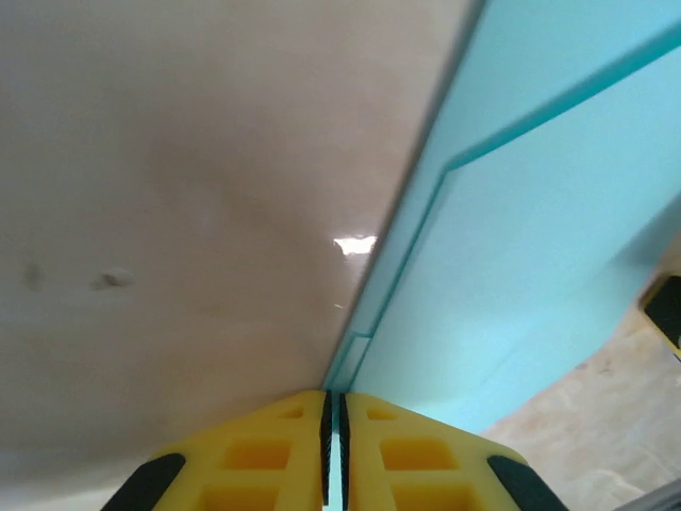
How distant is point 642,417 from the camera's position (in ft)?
0.58

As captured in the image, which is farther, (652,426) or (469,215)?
(652,426)

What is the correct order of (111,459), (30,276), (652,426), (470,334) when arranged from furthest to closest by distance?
(652,426) > (470,334) > (111,459) > (30,276)

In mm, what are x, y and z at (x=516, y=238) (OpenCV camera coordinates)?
(40, -4, 90)

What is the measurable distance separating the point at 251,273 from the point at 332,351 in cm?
2.7

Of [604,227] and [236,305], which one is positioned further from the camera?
[604,227]

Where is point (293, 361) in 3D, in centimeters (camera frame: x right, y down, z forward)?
(-0.8, 2.1, 8.5)

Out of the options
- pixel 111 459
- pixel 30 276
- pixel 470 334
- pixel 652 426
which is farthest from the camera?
pixel 652 426

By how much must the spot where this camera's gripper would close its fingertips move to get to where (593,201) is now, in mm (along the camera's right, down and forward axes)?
(58, -47, 1)

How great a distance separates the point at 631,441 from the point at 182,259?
8.43 inches

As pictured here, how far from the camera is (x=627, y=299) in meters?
0.12

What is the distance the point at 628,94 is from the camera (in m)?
0.08

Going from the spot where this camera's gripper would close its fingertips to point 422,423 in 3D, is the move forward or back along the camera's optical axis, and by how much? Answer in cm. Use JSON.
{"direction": "back", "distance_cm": 1.9}

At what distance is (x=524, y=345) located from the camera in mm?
113

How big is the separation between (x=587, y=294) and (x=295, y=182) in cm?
9.1

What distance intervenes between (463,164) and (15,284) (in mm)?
74

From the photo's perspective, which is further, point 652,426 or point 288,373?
point 652,426

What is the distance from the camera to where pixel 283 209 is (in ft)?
0.22

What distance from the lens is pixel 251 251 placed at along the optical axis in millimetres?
70

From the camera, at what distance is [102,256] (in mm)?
61

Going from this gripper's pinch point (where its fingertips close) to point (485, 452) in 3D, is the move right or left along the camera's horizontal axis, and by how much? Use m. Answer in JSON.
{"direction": "right", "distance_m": 0.023}

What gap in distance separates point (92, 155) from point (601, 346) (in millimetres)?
147

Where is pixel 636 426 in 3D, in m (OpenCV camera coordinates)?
(0.131, 0.072, 0.179)

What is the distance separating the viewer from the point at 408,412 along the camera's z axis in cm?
7.9

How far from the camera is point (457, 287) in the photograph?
0.09 m

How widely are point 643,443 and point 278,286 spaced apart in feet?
0.69

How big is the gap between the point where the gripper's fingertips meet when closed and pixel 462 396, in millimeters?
39
